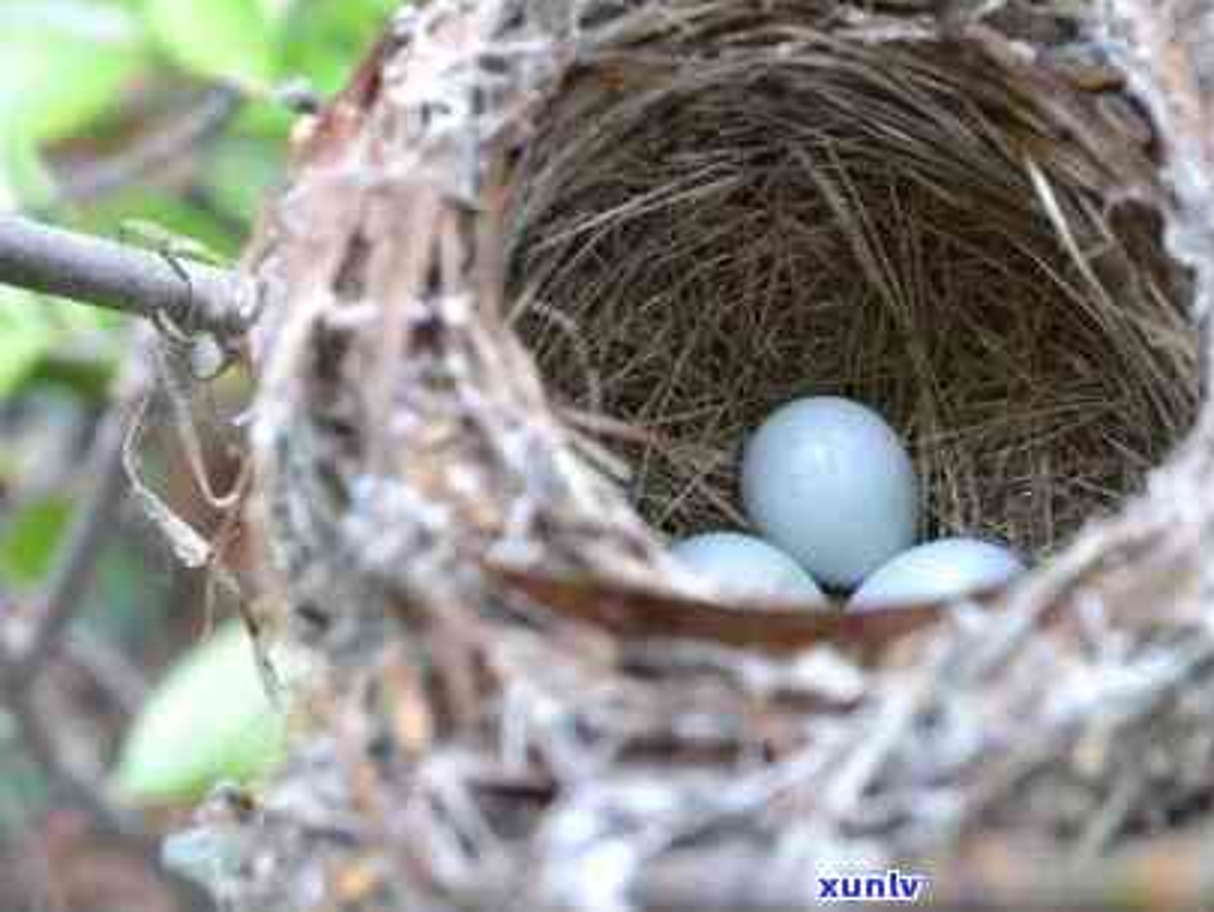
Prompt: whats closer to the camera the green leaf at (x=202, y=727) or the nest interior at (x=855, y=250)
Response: The nest interior

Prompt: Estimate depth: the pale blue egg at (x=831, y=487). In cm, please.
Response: Approximately 31.5 cm

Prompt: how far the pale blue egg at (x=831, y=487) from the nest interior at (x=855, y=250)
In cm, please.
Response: Approximately 2.3 cm

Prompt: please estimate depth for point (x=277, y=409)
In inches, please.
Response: Approximately 9.8 in

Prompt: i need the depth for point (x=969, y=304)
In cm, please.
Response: Approximately 32.7 cm

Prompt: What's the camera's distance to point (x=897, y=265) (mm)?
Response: Approximately 327 mm

